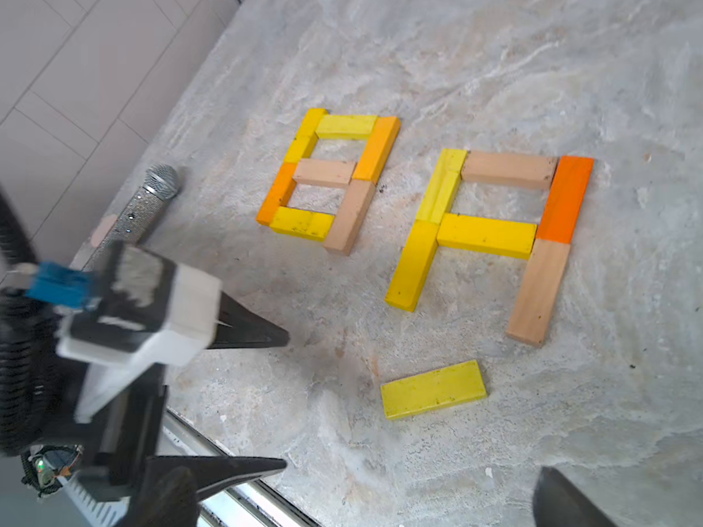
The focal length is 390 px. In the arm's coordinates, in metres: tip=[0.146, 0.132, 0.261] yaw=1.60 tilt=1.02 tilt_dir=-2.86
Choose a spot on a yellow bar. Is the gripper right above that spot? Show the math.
Yellow bar: at (450, 385)
Spot straight below the gripper: (482, 492)
Gap right in the picture ≈ -0.016 m
Gap up in the picture ≈ 0.075 m
Picture right, in the arm's axes = (cos(yaw), sin(yaw)) = (cos(1.60), sin(1.60)) = (-0.029, 1.000)
Picture up, in the arm's axes = (-sin(yaw), cos(yaw)) = (-1.000, -0.029)
Move = gap right · picture right + gap up · picture up = -0.016 · (-0.029, 1.000) + 0.075 · (-1.000, -0.029) = (-0.075, -0.018) m
Goal = tip + move = (0.146, 0.132) + (-0.075, -0.018) = (0.071, 0.114) m
Distance to move = √((-0.075)² + (-0.018)²) = 0.077 m
Lined up (within 0.02 m)? 0.077 ≥ 0.02, so no
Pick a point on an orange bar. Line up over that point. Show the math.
Orange bar: at (572, 175)
Spot straight below the gripper: (482, 492)
Gap right in the picture ≈ 0.120 m
Gap up in the picture ≈ 0.246 m
Picture right, in the arm's axes = (cos(yaw), sin(yaw)) = (cos(1.60), sin(1.60)) = (-0.029, 1.000)
Picture up, in the arm's axes = (-sin(yaw), cos(yaw)) = (-1.000, -0.029)
Move = gap right · picture right + gap up · picture up = 0.120 · (-0.029, 1.000) + 0.246 · (-1.000, -0.029) = (-0.249, 0.113) m
Goal = tip + move = (0.146, 0.132) + (-0.249, 0.113) = (-0.103, 0.245) m
Distance to move = √((-0.249)² + 0.113²) = 0.273 m
Lined up before moving (within 0.02 m)? 0.273 ≥ 0.02, so no
